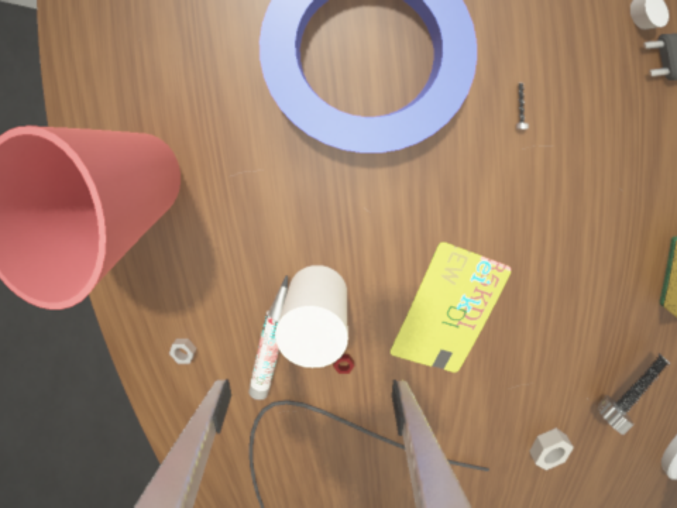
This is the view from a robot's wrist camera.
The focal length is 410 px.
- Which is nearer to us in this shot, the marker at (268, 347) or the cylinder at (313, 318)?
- The cylinder
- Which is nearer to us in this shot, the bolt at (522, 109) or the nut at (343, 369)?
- The bolt
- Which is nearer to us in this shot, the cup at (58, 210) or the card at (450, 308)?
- The cup
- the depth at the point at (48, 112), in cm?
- 22.1 centimeters
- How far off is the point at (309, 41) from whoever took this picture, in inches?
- 8.3 inches
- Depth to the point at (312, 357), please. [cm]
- 21.3 centimeters
